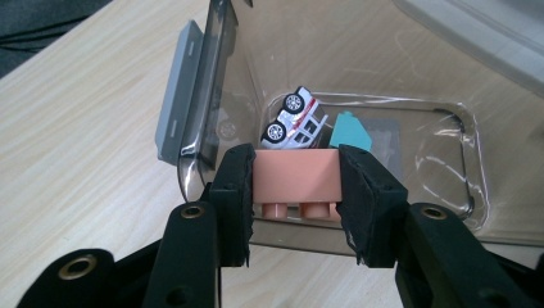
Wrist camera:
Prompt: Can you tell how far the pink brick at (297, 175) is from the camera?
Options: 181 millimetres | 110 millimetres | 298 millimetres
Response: 110 millimetres

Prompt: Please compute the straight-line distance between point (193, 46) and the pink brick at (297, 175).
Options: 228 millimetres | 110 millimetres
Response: 110 millimetres

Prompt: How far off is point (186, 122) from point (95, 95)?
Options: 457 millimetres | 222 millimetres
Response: 222 millimetres

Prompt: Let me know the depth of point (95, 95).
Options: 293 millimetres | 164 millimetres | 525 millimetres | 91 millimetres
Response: 293 millimetres

